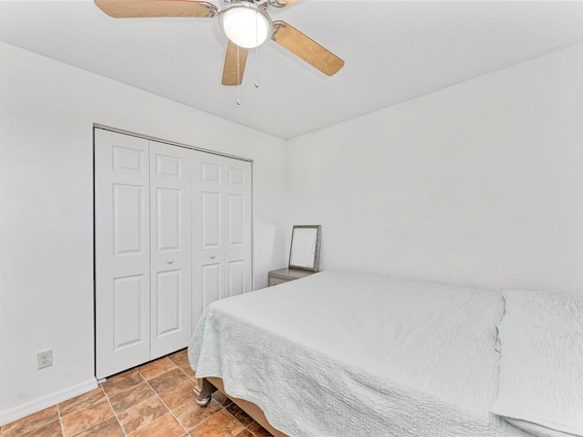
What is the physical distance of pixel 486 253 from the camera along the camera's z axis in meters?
1.99

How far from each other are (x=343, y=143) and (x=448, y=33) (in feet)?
4.74

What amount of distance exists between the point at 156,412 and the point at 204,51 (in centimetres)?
243

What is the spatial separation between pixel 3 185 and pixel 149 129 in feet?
3.39

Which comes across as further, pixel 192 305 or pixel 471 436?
pixel 192 305

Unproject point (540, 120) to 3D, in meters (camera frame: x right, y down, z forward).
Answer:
(1.78, -0.70, 1.77)

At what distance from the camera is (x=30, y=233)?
1.81 metres

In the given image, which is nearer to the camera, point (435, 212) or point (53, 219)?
point (53, 219)

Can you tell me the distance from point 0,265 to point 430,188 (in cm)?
320

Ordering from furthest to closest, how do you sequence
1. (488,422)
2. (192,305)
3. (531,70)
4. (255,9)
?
(192,305) → (531,70) → (255,9) → (488,422)

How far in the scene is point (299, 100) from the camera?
8.11 feet

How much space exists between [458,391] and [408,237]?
172 centimetres

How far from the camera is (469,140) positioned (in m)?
2.07

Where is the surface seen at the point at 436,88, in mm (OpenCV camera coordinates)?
(1274, -1132, 2207)

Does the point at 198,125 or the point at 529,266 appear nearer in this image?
the point at 529,266

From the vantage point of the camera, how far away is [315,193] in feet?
10.6

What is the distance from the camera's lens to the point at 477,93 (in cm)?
203

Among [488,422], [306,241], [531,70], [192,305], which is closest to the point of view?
[488,422]

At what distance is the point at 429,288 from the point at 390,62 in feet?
5.78

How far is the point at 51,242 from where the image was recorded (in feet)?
6.17

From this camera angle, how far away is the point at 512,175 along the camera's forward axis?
1.88m

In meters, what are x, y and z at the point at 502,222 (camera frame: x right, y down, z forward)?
(1.62, 0.03, 1.92)

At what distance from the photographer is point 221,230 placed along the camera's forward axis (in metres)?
2.88
